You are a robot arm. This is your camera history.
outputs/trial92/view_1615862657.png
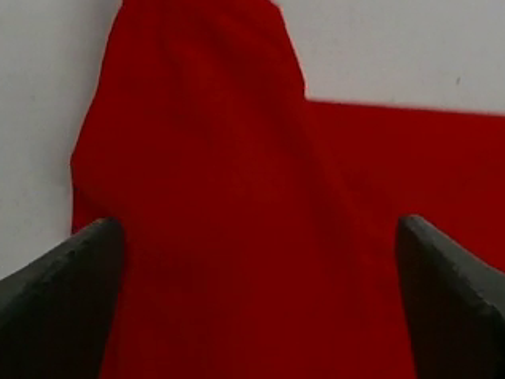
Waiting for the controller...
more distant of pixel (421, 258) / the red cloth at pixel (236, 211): red cloth at pixel (236, 211)
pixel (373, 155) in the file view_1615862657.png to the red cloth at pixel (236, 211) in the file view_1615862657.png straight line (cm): 8.4
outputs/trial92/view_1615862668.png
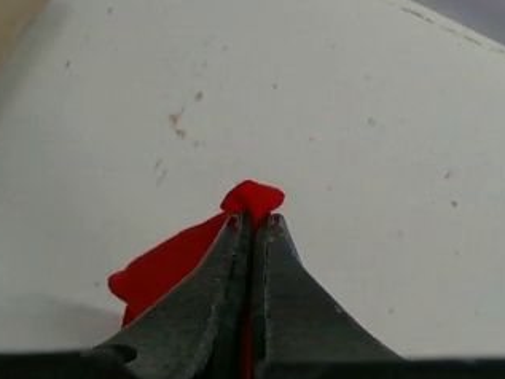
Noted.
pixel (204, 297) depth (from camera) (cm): 9.7
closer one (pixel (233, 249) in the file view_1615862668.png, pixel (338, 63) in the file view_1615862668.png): pixel (233, 249) in the file view_1615862668.png
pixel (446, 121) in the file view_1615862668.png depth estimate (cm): 60.1
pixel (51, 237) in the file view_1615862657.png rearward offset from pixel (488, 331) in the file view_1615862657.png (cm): 19.2
